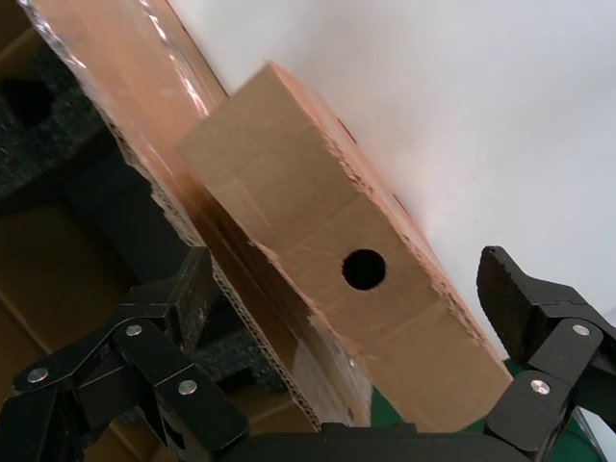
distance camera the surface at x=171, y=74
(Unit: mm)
About 290 millimeters from the camera.
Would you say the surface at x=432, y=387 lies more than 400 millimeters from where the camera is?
no
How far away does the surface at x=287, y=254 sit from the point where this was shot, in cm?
The depth is 17.1 centimeters.
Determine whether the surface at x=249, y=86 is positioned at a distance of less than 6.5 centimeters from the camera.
no
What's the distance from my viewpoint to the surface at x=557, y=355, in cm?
Close to 9.4 centimeters.
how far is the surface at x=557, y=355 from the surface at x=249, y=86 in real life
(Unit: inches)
Roughly 5.1 inches in a straight line.
